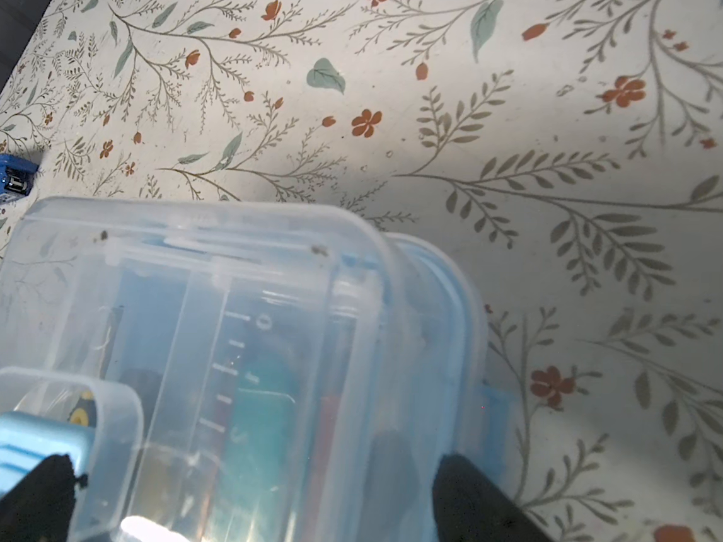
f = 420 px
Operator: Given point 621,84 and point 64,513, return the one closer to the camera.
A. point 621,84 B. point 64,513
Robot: B
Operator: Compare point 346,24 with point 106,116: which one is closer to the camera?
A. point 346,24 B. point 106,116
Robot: A
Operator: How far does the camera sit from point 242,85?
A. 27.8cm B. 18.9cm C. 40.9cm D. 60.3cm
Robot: A
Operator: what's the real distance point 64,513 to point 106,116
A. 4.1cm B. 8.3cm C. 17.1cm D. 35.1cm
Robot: D
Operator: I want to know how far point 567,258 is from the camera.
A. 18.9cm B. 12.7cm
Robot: A
